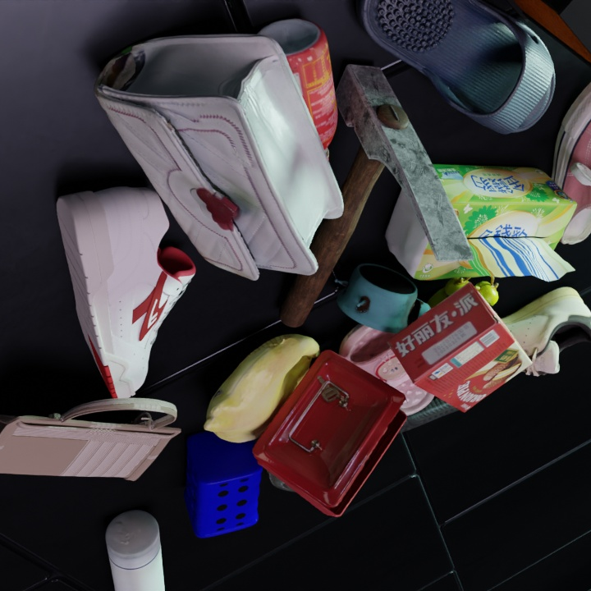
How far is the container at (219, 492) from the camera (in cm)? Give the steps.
Edge pixels: (208, 432), (208, 538)
Real size parallel to the image plane ≈ 13.4 cm
Apparent size = 538 - 432 = 106 px
Focal length ≈ 750 px
Distance = focal length × real size / apparent size = 750 × 13.4 / 106 = 94.8 cm
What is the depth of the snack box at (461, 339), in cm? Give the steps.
Edge pixels: (414, 384), (502, 321)
Real size parallel to the image plane ≈ 12.8 cm
Apparent size = √((502 - 414)² + (384 - 321)²) = 108 px
Distance = focal length × real size / apparent size = 750 × 12.8 / 108 = 88.9 cm
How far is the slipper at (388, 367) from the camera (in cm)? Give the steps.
Edge pixels: (351, 330), (430, 402)
Real size parallel to the image plane ≈ 13.9 cm
Apparent size = √((430 - 351)² + (402 - 330)²) = 107 px
Distance = focal length × real size / apparent size = 750 × 13.9 / 107 = 97.4 cm
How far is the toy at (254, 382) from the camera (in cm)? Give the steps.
Edge pixels: (301, 334), (222, 440)
Real size parallel to the image plane ≈ 15.4 cm
Apparent size = √((301 - 222)² + (440 - 334)²) = 132 px
Distance = focal length × real size / apparent size = 750 × 15.4 / 132 = 87.5 cm
